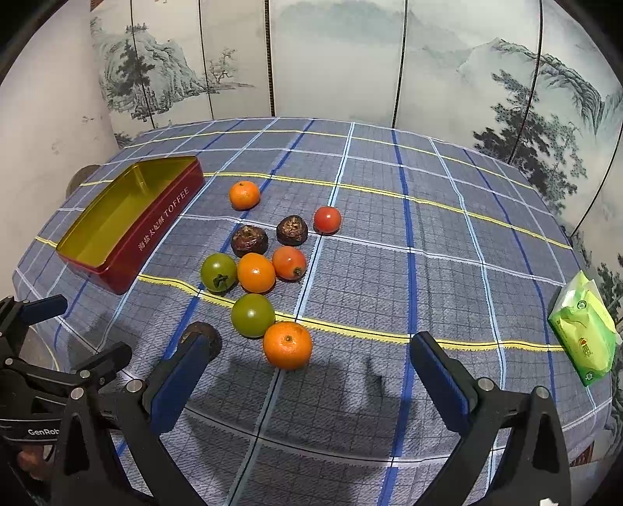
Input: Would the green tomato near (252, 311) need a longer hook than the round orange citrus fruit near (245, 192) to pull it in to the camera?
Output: no
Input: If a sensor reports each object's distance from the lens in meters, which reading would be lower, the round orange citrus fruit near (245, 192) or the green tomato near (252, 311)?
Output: the green tomato
